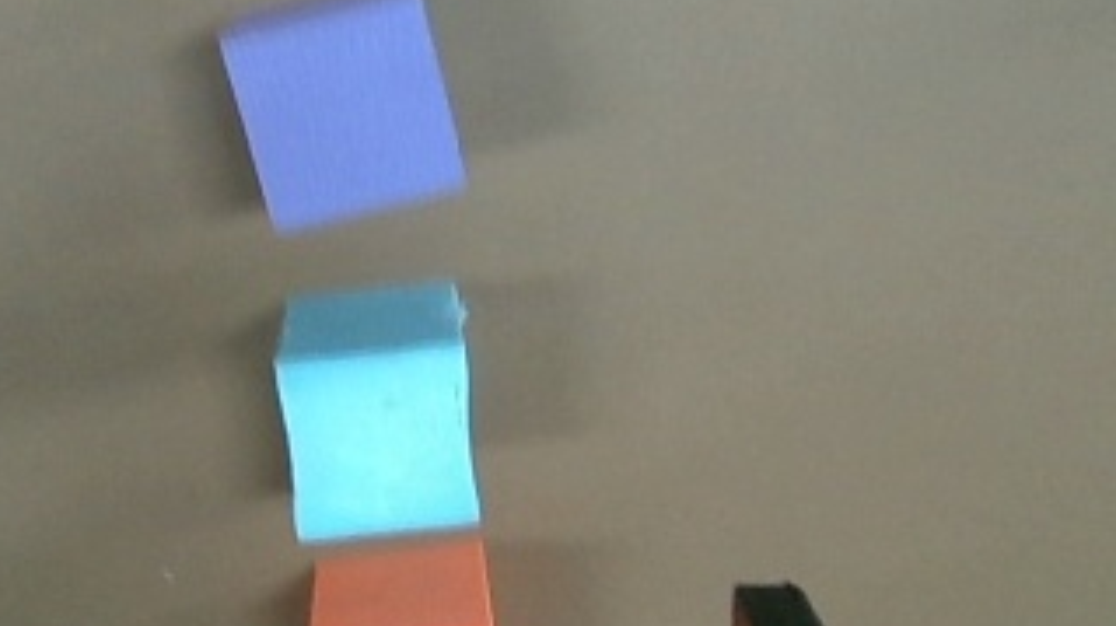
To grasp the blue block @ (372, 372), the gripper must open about 6 cm.
